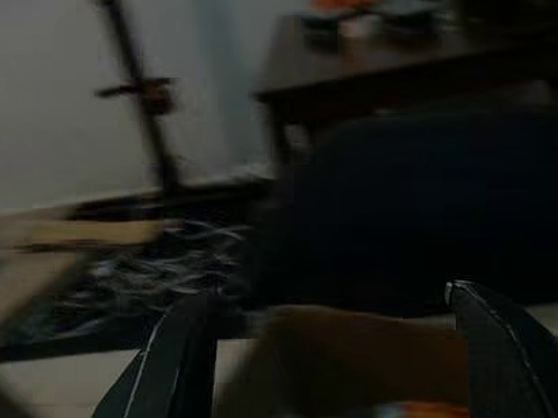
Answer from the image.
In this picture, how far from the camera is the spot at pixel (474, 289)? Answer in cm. 10.3 cm
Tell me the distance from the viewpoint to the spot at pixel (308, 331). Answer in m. 0.592 m
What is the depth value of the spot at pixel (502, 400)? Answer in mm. 83 mm
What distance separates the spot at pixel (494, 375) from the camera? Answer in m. 0.088 m
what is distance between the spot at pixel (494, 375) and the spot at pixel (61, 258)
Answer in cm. 46.2 cm
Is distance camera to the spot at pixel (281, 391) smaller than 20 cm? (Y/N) N
